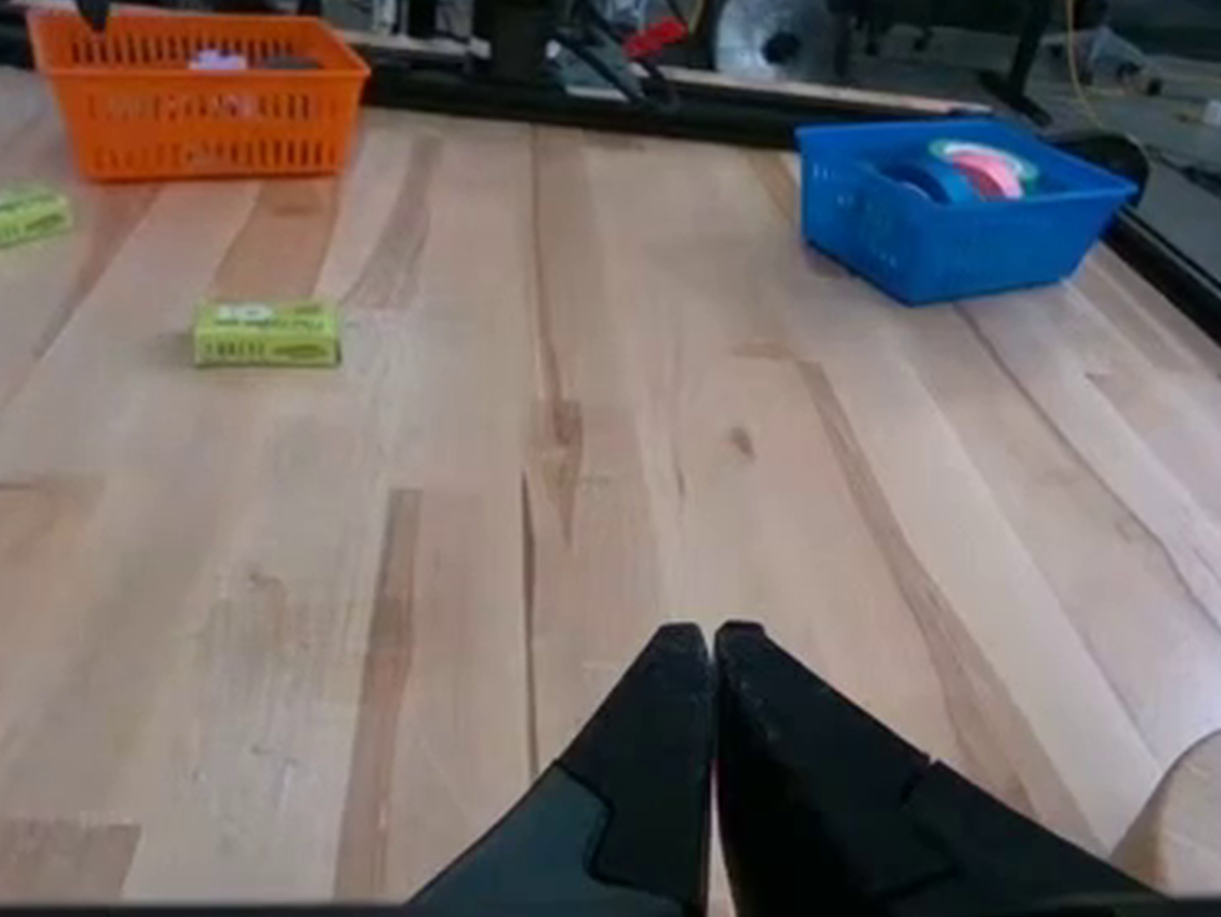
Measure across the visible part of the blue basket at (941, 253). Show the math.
Physical size ~ 15.9 cm
Edges: (802, 218), (1119, 202)
Apparent size = sqrt((1119 - 802)**2 + (218 - 202)**2) = 317 px
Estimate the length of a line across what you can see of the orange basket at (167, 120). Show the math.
Physical size ~ 13.8 cm
Edges: (59, 95), (360, 102)
Apparent size = sqrt((360 - 59)**2 + (102 - 95)**2) = 301 px
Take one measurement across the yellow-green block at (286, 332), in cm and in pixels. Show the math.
Physical size ~ 5.2 cm
Edges: (193, 332), (339, 332)
Apparent size = 339 - 193 = 146 px
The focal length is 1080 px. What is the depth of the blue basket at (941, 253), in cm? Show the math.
Distance = focal length * physical size / apparent size = 1080 * 15.9 / 317 = 54.2 cm
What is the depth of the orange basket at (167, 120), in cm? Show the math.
Distance = focal length * physical size / apparent size = 1080 * 13.8 / 301 = 49.5 cm
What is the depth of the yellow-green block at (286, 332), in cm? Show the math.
Distance = focal length * physical size / apparent size = 1080 * 5.2 / 146 = 38.5 cm
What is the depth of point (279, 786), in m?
0.25
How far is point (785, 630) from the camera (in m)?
0.32
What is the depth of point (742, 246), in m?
0.56
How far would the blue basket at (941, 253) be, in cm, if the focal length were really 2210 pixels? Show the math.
Distance = focal length * physical size / apparent size = 2210 * 15.9 / 317 = 110.8 cm
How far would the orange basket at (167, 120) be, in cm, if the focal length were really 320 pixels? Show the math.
Distance = focal length * physical size / apparent size = 320 * 13.8 / 301 = 14.7 cm
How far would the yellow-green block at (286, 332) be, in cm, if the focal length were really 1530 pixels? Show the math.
Distance = focal length * physical size / apparent size = 1530 * 5.2 / 146 = 54.5 cm
